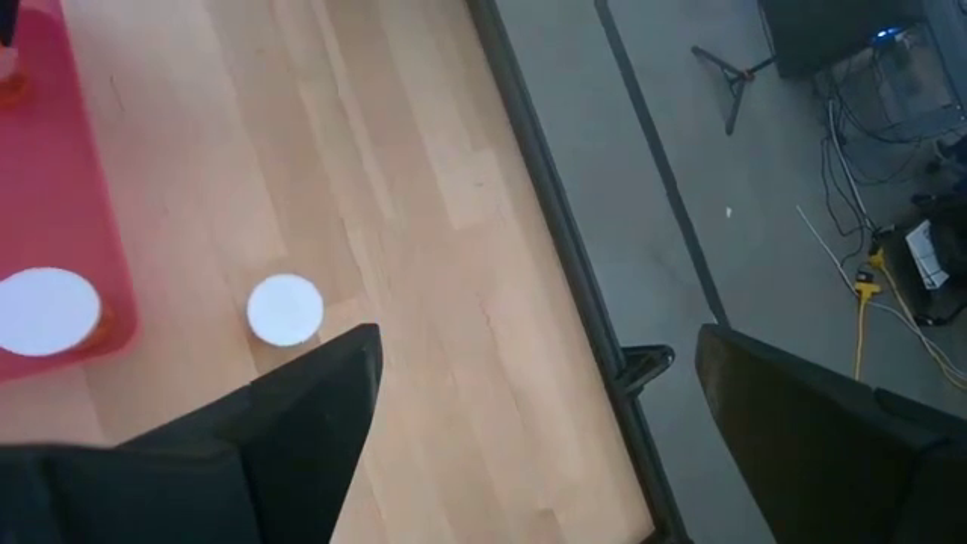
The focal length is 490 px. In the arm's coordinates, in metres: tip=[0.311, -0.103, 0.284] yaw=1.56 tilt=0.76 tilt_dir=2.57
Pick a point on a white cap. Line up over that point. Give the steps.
White cap: pixel (49, 296)
Spot straight below the gripper: (314, 386)
Gap right in the image ≈ -0.147 m
Gap up in the image ≈ 0.039 m
Image right, in the arm's axes = (cos(yaw), sin(yaw)) = (cos(1.56), sin(1.56)) = (0.011, 1.000)
Image up, in the arm's axes = (-sin(yaw), cos(yaw)) = (-1.000, 0.011)
Move = gap right × image right + gap up × image up = -0.147 × (0.011, 1.000) + 0.039 × (-1.000, 0.011) = (-0.041, -0.147) m
Target = tip + move = (0.311, -0.103) + (-0.041, -0.147) = (0.270, -0.250) m
Distance to move = √((-0.041)² + (-0.147)²) = 0.153 m
Lined up to begin with (within 0.02 m)? 0.153 ≥ 0.02, so no
